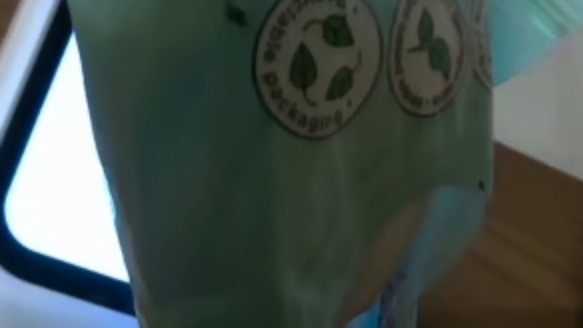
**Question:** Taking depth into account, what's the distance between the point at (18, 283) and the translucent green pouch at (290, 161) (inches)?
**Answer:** 3.4in

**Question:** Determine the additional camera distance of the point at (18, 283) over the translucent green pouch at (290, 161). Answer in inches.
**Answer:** 2.4in

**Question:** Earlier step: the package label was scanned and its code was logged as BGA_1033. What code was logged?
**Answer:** The logged code was BGA_1033.

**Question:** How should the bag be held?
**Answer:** Grip it gently, since it looks thin and flexible and could crumple or tear.

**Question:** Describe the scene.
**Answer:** A greenish, flexible plastic-looking package with round leaf-themed labels fills most of the view. Behind it on the left is a bright white area with a dark, rounded border, and on the right there is a brown surface. The image is somewhat blurry.

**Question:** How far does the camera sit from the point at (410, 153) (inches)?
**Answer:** 3.3in

